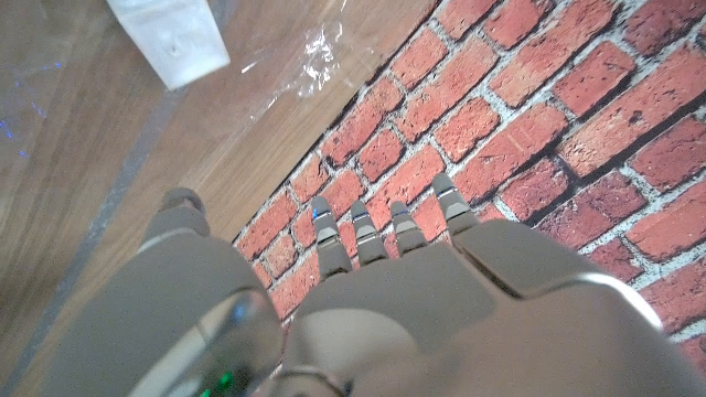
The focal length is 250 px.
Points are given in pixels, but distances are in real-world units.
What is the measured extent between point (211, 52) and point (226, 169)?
0.197m

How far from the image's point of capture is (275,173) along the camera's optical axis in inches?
20.46

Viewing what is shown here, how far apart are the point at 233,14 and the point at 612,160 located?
507mm

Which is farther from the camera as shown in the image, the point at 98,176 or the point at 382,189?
the point at 382,189

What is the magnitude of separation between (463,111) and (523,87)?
8.6 cm

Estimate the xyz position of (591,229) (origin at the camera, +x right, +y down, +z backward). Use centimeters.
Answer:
(35.5, 3.4, -35.7)

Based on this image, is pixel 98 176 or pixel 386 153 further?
pixel 386 153

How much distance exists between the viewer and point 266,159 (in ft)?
1.517

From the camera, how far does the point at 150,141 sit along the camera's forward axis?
11.12 inches

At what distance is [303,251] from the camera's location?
512 millimetres

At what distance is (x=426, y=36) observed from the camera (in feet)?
1.377

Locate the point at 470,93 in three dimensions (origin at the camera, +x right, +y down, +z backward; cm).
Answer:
(20.0, -16.7, -40.1)

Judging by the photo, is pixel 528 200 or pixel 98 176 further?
pixel 528 200

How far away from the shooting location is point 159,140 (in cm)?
28.9

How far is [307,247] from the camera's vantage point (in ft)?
1.670

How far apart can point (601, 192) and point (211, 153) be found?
565 mm

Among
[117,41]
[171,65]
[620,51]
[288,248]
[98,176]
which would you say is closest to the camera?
[117,41]

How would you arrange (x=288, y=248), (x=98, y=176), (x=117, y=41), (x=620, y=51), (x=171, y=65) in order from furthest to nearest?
(x=288, y=248) → (x=620, y=51) → (x=98, y=176) → (x=171, y=65) → (x=117, y=41)

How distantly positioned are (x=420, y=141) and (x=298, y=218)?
277mm

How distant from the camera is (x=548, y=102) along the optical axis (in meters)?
0.367

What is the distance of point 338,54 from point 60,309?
1.959 ft

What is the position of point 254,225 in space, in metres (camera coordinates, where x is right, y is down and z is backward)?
(-0.210, 0.043, -0.553)

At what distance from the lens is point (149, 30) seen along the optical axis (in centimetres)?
20.1
